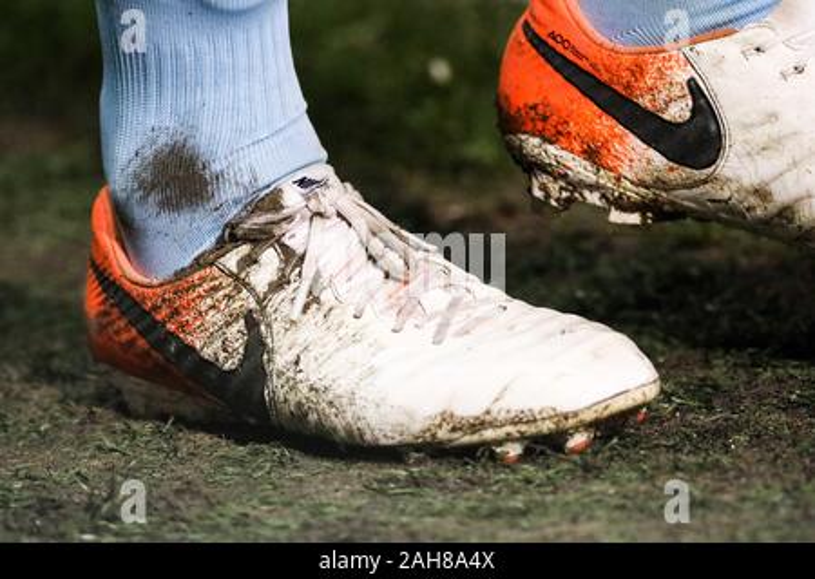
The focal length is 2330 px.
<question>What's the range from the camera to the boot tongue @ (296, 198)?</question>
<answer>1108 millimeters</answer>
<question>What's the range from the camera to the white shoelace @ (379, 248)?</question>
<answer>1099 millimeters</answer>
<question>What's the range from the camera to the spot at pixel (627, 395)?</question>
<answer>1029 millimeters</answer>
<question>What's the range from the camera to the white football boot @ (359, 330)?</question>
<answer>1074 millimeters</answer>
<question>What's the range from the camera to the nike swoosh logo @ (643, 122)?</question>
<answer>1156 millimeters</answer>
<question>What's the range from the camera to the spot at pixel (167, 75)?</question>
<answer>1111 millimeters</answer>
